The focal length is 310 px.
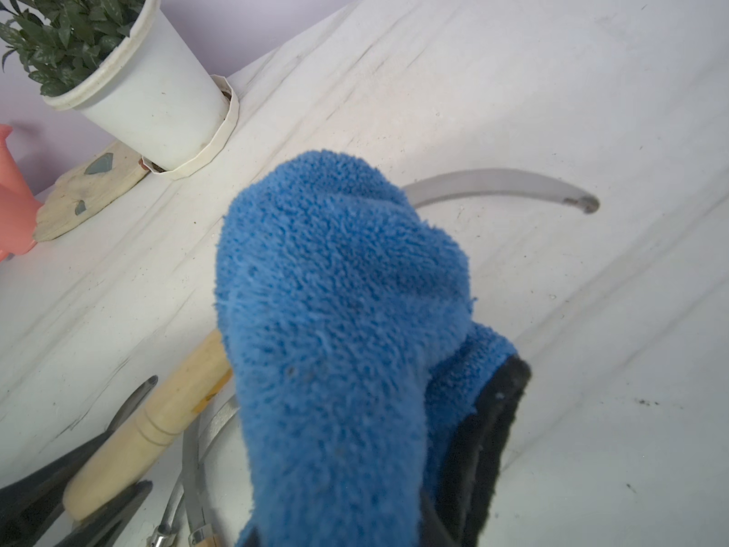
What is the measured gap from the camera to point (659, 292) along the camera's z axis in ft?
0.665

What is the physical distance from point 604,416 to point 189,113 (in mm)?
467

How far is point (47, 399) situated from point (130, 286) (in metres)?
0.155

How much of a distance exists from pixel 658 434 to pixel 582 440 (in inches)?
1.42

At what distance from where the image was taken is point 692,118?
232 millimetres

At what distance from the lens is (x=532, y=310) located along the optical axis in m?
0.220

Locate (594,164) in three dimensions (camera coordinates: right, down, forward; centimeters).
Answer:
(17.2, -7.7, 24.2)

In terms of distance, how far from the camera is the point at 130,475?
0.130m

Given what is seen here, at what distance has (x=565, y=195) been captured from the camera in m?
0.241

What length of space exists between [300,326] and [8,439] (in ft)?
1.762

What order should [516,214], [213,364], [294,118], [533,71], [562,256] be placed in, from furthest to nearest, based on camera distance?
[294,118], [533,71], [516,214], [562,256], [213,364]

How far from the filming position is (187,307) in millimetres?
324

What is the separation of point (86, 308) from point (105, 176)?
206 millimetres

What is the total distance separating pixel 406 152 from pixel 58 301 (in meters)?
0.515

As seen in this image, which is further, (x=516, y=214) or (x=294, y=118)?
(x=294, y=118)

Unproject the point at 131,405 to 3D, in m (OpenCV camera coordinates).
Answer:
(-0.237, 0.124, 0.296)

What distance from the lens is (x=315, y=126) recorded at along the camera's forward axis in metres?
0.358

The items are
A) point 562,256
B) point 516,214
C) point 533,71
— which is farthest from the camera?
point 533,71

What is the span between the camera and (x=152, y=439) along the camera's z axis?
0.130 meters

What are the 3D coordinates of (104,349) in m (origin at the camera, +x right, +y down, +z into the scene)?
(-0.310, 0.084, 0.344)

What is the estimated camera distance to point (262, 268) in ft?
0.223

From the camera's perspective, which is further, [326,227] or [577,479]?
[577,479]
